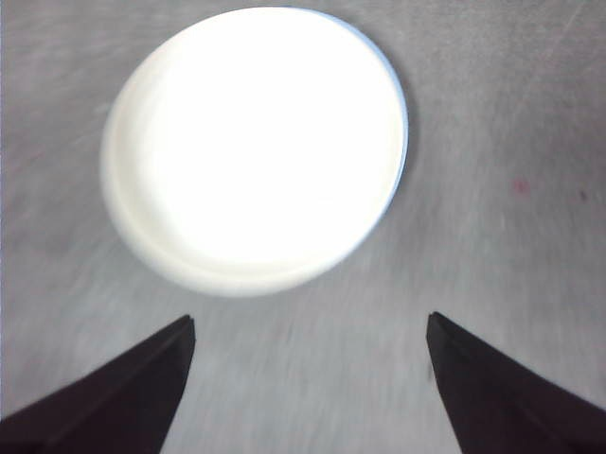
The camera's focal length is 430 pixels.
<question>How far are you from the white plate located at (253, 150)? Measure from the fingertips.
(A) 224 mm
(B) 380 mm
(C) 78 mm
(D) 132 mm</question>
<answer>(A) 224 mm</answer>
